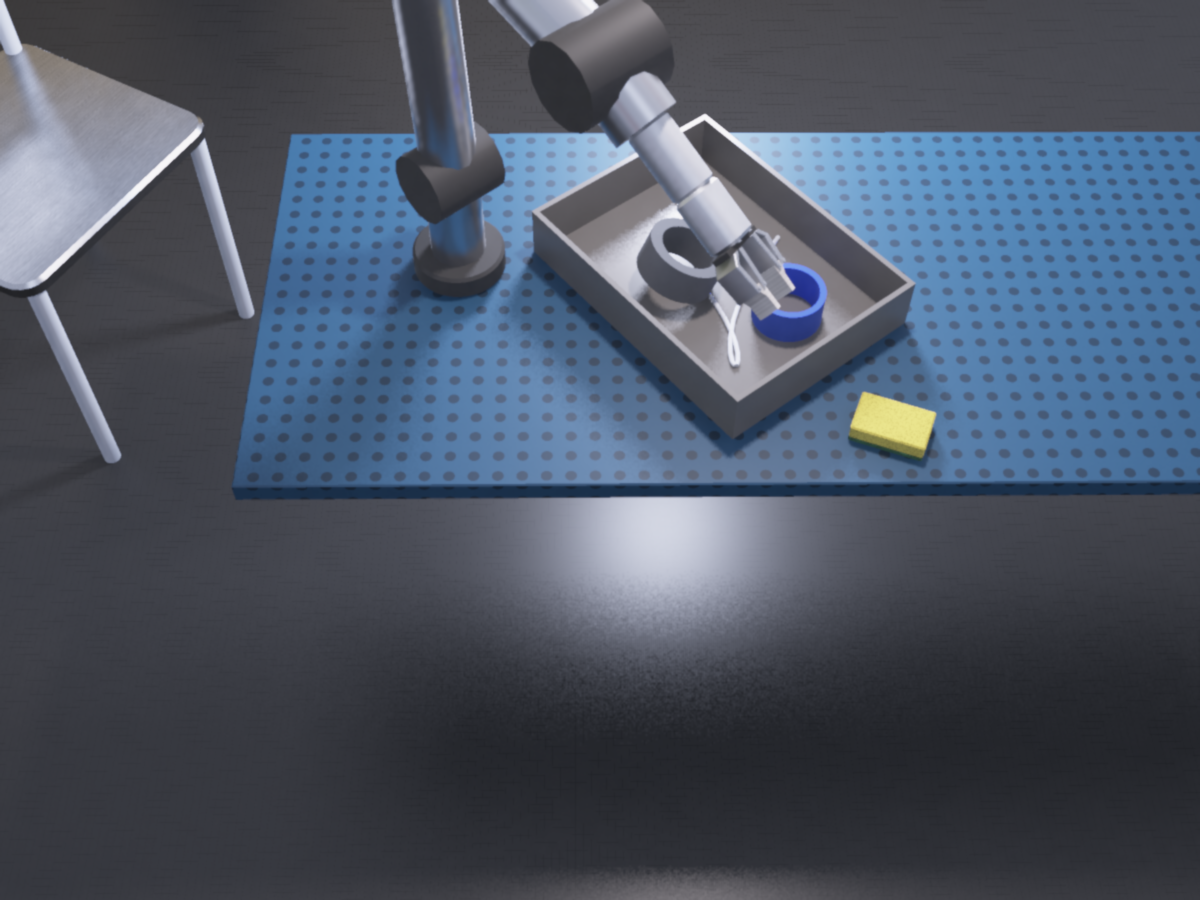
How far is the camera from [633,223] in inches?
76.86

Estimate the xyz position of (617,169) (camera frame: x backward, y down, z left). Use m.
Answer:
(-1.914, -0.375, -0.023)

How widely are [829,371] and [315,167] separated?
2.565ft

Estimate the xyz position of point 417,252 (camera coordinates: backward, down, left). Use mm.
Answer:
(-1875, -259, 239)

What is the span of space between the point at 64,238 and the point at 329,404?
0.673 metres

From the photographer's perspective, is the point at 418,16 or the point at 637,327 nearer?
the point at 418,16

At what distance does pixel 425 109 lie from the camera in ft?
5.439

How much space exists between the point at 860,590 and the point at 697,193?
117.4 cm

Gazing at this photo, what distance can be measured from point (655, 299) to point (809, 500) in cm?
70.5

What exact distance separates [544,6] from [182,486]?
4.587 ft

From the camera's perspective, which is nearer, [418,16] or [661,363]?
[418,16]

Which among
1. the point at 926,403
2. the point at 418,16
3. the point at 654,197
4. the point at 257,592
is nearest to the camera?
the point at 418,16

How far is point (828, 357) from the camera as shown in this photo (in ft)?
5.807

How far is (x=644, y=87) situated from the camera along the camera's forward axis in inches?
51.52

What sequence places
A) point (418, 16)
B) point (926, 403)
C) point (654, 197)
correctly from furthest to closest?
point (654, 197)
point (926, 403)
point (418, 16)

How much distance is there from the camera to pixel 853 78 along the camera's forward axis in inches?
121.61

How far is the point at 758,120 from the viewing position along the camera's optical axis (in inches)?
118.47

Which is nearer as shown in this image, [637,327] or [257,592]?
[637,327]

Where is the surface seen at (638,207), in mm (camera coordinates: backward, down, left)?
(-1970, -334, -53)

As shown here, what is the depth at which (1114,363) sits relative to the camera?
5.963 feet

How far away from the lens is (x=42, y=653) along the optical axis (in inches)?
89.45

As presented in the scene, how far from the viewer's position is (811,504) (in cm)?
244.6

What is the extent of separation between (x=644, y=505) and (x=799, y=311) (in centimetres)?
66.9
